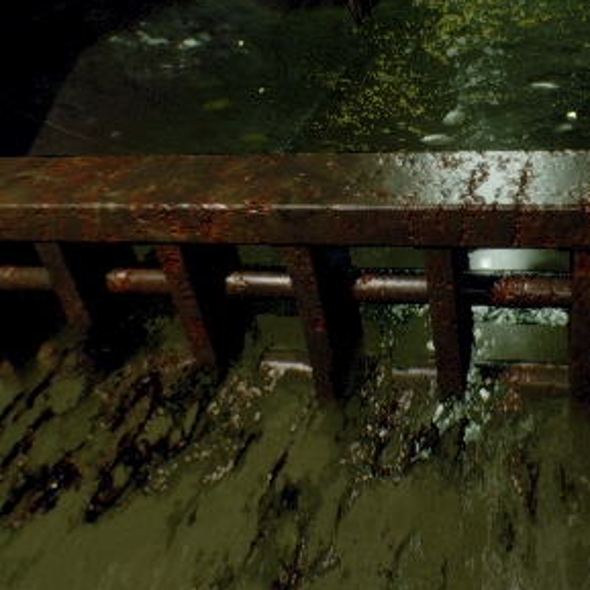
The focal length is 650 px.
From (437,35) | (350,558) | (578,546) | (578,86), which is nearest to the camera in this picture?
(578,546)

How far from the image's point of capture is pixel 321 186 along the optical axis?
1.37 m

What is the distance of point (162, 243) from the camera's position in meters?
1.50

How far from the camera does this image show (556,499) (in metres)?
1.52

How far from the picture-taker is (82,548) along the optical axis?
1759 mm

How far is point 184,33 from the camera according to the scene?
4.15m

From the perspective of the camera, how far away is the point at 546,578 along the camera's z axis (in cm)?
140

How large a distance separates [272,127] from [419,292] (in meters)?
2.01

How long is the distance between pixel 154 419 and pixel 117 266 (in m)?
0.50

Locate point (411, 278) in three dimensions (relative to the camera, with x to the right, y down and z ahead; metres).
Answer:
(0.27, -0.04, 1.48)

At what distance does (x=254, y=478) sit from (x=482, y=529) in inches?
23.0

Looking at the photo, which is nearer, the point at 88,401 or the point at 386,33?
the point at 88,401

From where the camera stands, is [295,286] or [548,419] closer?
[295,286]

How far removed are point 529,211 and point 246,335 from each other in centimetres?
91

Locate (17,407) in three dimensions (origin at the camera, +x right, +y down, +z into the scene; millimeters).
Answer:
(-708, 272, 1992)

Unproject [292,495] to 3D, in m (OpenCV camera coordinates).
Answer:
(0.01, 0.47, 1.72)

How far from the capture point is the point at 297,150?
317 centimetres

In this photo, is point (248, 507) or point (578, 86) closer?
point (248, 507)

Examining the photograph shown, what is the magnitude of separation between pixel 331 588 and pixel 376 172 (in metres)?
0.88

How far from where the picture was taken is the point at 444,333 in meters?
1.43

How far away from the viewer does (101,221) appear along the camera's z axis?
1518 mm

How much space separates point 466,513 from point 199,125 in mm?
2408

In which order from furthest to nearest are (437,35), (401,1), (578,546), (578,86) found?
(401,1) → (437,35) → (578,86) → (578,546)
